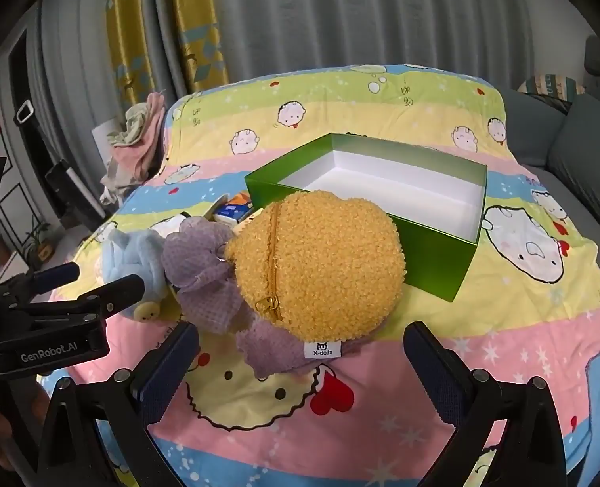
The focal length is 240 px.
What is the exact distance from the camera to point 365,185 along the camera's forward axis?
38.0cm

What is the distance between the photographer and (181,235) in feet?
0.605

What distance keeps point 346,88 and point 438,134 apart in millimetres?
259

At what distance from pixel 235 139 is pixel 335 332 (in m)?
0.596

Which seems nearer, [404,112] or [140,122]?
[404,112]

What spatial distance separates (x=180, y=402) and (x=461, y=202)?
0.429 m

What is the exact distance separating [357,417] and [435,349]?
0.101 metres

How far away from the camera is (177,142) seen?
2.031 ft

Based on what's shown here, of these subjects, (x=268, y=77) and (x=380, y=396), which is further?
(x=268, y=77)

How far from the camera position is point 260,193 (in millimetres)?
298

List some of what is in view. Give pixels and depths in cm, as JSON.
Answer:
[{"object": "box", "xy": [442, 258], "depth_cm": 17.7}, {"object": "orange pouch", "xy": [324, 267], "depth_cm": 15.6}]

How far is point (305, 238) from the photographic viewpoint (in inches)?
6.61

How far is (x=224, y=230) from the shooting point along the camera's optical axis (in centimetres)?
21.4

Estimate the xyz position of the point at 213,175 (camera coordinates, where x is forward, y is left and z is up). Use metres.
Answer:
(0.516, 0.195, 0.154)

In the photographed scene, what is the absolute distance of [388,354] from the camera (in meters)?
0.174

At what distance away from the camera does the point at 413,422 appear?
123 millimetres

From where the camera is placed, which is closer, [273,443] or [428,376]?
[428,376]

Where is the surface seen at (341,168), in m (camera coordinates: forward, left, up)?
(0.435, -0.077, 0.141)
